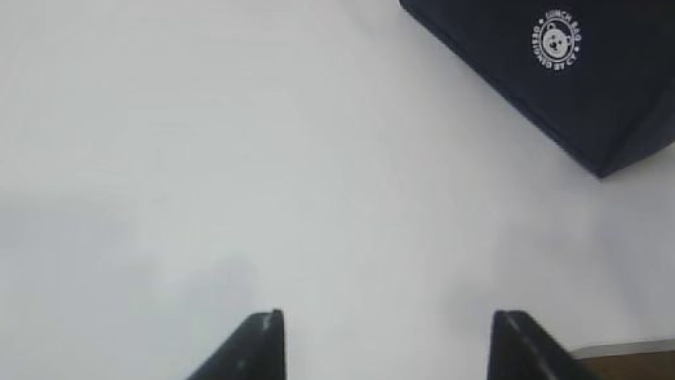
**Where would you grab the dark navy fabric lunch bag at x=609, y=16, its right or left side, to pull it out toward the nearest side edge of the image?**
Right

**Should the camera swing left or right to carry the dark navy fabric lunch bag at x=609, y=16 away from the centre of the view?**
Left

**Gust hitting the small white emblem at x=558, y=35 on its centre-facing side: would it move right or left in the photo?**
Right

